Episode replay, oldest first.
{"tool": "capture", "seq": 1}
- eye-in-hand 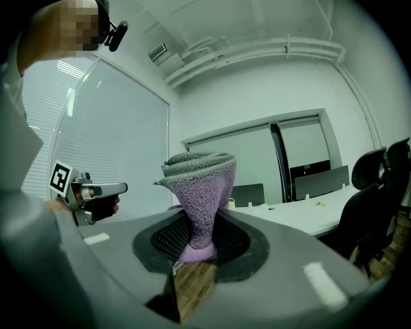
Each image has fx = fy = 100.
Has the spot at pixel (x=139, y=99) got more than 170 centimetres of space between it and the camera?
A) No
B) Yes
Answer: A
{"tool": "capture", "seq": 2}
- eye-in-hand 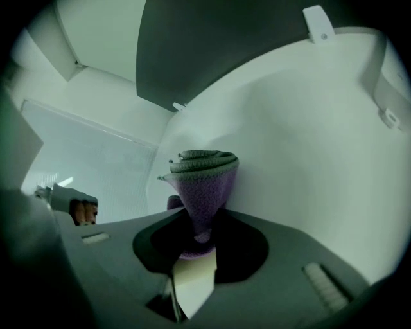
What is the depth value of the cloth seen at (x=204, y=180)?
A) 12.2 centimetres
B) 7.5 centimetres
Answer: B
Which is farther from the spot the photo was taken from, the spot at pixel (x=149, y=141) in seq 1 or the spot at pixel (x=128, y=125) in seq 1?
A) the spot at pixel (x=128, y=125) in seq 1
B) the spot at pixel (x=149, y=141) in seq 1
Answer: B
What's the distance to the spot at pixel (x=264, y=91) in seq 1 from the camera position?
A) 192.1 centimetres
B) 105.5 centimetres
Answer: B
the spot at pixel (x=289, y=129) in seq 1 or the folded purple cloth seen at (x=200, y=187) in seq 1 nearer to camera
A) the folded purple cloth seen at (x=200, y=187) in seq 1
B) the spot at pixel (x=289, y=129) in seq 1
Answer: A
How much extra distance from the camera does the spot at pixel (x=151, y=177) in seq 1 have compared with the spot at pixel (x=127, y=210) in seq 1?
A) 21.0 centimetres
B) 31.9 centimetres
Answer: B
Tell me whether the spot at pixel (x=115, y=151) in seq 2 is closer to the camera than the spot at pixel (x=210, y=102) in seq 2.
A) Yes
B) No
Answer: B
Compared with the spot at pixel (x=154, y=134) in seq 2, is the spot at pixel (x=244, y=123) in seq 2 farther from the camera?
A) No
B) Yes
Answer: A
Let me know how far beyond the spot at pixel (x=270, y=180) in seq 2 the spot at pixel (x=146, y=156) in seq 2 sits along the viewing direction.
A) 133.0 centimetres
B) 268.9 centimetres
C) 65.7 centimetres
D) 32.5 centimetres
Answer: C
